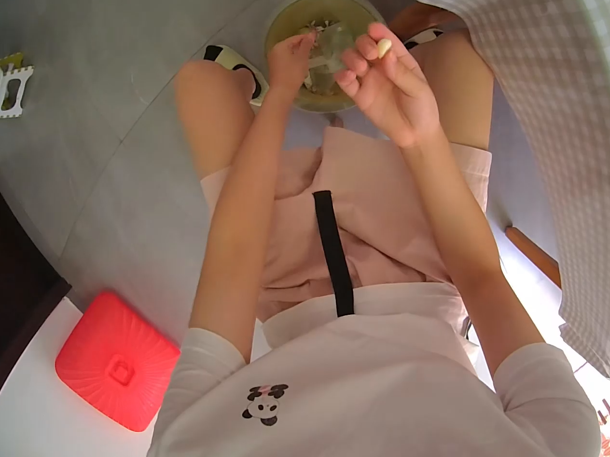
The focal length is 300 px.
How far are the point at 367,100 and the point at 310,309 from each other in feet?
0.85

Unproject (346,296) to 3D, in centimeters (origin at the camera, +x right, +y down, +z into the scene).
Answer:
(5.1, 8.6, 36.5)

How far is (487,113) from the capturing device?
34.0cm

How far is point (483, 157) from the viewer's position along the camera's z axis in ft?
1.12

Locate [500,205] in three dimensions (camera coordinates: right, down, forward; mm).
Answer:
(735, -80, 945)

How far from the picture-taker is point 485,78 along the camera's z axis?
315mm

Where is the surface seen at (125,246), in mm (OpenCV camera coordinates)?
(-702, 76, 1004)

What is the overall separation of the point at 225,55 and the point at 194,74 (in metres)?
0.45

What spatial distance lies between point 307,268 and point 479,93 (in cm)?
34.4

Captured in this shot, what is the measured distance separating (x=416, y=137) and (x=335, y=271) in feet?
0.63

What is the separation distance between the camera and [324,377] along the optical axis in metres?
0.23

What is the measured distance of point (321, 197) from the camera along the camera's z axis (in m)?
0.40

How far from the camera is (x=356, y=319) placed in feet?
1.08

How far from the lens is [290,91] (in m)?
0.36

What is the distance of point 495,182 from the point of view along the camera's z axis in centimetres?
94.9

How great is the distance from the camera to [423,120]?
247 millimetres

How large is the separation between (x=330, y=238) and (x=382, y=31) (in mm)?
261
